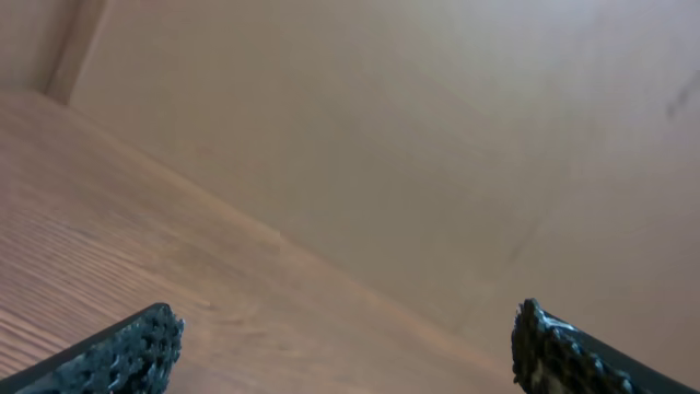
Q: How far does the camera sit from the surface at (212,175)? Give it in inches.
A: 25.1 in
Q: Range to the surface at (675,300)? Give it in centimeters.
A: 63.8 cm
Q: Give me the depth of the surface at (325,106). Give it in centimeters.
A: 59.8 cm
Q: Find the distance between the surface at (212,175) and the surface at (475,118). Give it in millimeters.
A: 465 mm
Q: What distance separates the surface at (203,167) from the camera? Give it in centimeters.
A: 63.5 cm
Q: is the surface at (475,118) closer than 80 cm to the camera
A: Yes
